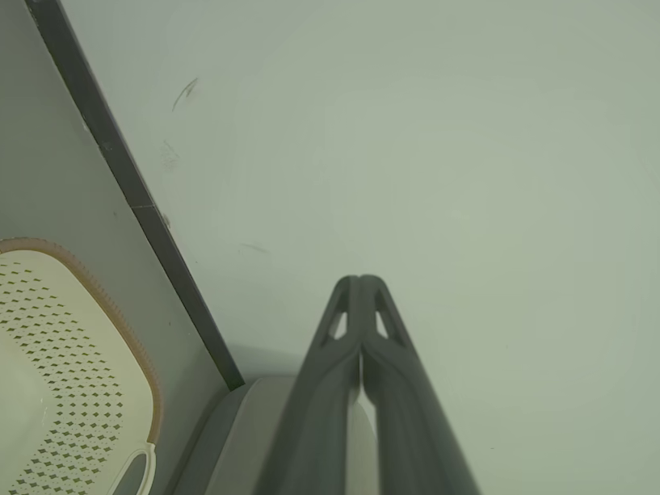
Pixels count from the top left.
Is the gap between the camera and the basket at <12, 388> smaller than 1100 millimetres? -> Yes
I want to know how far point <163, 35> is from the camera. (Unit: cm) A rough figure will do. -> 50 centimetres
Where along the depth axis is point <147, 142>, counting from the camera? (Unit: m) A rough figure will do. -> 0.60 metres
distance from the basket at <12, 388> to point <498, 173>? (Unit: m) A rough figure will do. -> 0.64 metres
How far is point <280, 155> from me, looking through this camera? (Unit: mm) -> 572 millimetres
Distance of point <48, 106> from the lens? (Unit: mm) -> 536 millimetres
